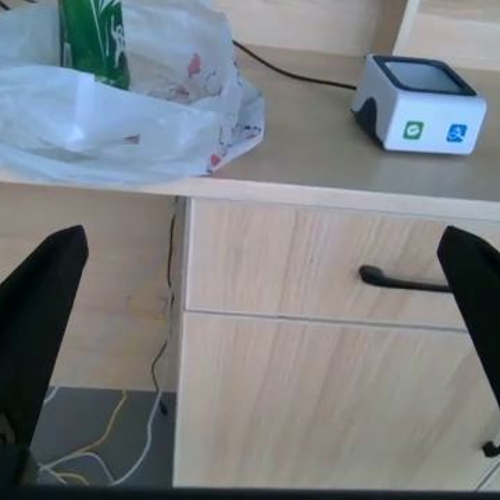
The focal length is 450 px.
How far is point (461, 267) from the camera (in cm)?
12.0
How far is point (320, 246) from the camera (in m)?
0.38
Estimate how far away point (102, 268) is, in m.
0.96
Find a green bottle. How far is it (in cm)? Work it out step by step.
Pixel: (90, 39)
Opposite edges: (61, 46), (124, 43)
Size in pixels = √((124 − 61)² + (46 − 43)²) = 63 px
True size ≈ 5.6 cm
Depth = focal length × true size ÷ size in pixels = 450 × 5.6 ÷ 63 = 40.0 cm
